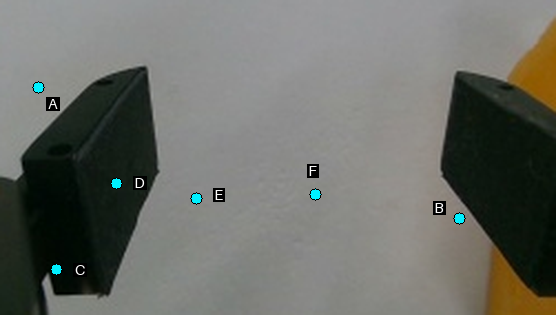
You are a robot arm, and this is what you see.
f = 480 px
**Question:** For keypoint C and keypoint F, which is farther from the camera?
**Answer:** keypoint F

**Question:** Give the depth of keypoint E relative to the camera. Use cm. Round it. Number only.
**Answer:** 19

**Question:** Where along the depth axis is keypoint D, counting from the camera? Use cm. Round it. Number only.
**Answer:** 9

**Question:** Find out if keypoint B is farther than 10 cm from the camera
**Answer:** yes

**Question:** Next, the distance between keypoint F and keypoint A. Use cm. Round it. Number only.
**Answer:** 13

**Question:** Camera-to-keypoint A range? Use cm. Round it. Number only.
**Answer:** 20

